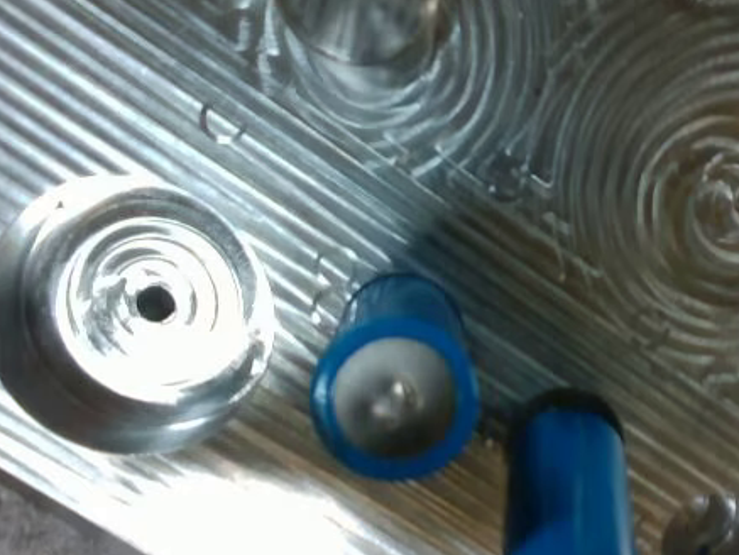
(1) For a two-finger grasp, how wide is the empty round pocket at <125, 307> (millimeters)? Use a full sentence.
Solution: From the image, the width of the empty round pocket at <125, 307> is estimated at 40 millimeters.
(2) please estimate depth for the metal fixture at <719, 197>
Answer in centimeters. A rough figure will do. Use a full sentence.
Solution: The metal fixture at <719, 197> lies at roughly 15 centimeters from the camera.
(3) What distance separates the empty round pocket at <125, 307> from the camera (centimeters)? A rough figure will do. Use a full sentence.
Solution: The estimated depth of the empty round pocket at <125, 307> from the camera is 15 centimeters.
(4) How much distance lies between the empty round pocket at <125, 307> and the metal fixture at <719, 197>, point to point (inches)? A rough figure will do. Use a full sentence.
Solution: The Euclidean distance from the empty round pocket at <125, 307> to the metal fixture at <719, 197> measures 3 inches.
